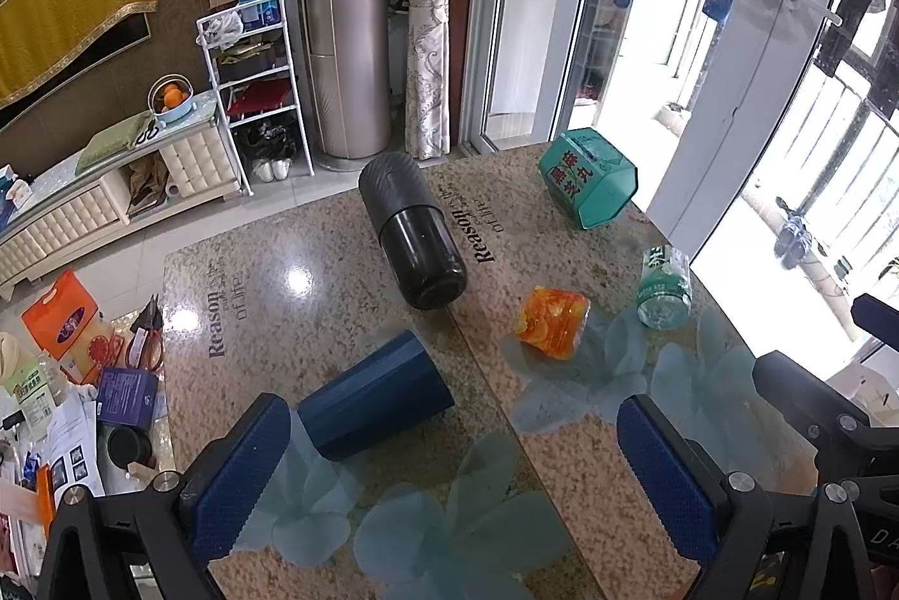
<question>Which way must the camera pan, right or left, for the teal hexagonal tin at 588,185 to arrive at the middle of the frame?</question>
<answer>right</answer>
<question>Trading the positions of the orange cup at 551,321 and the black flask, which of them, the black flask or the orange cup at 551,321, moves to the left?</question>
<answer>the orange cup</answer>
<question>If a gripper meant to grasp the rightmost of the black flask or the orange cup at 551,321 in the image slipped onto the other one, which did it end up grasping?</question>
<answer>the black flask</answer>
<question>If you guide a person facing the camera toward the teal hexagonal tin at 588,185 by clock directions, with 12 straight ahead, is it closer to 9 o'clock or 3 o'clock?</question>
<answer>9 o'clock</answer>
